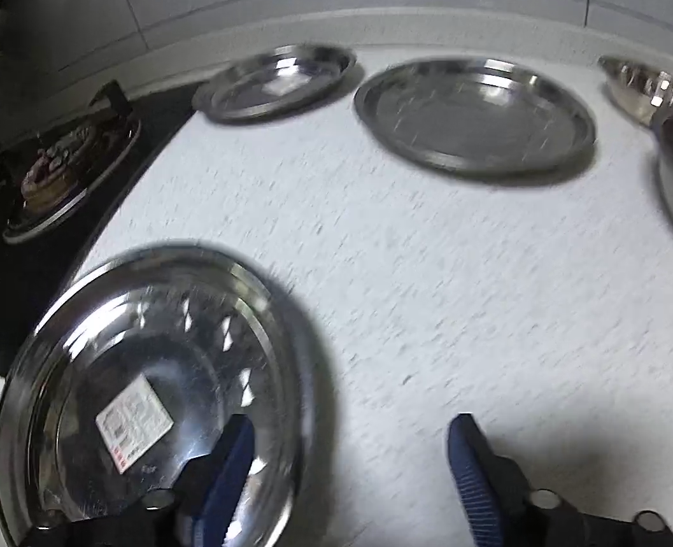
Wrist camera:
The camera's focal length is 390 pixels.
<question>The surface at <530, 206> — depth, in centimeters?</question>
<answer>18.5 cm.</answer>
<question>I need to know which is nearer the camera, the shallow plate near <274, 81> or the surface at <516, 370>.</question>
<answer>The surface at <516, 370>.</answer>
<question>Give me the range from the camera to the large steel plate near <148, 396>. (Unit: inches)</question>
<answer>6.0 in.</answer>
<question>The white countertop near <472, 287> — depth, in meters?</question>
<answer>0.159 m.</answer>
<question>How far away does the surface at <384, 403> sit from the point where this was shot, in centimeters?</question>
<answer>13.4 cm.</answer>
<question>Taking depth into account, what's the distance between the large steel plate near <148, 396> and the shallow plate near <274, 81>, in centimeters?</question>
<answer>27.9 cm.</answer>
